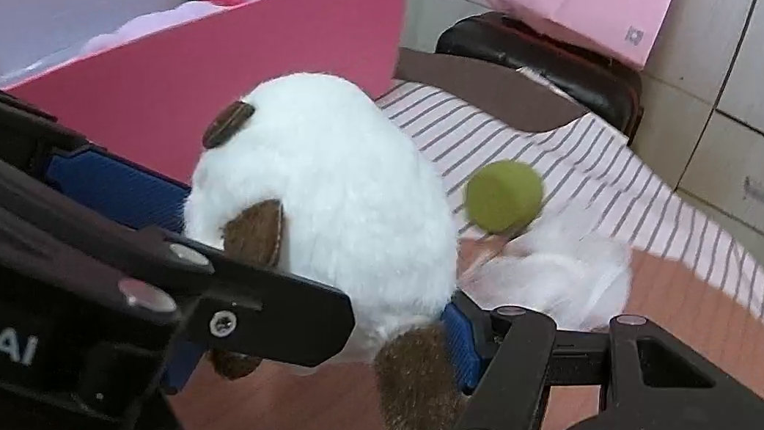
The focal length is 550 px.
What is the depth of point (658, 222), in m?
0.325
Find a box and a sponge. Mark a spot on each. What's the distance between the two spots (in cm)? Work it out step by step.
Box: at (38, 17), depth ~ 37.2 cm
Sponge: at (502, 194), depth ~ 29.6 cm
Offset across the image ~ 34.4 cm
Depth offset = 37.2 - 29.6 = 7.6 cm
Distance = sqrt(offset across the image**2 + depth offset**2) = sqrt(34.4**2 + 7.6**2) = 35.2 cm
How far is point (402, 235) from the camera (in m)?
0.116
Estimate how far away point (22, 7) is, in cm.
35.7
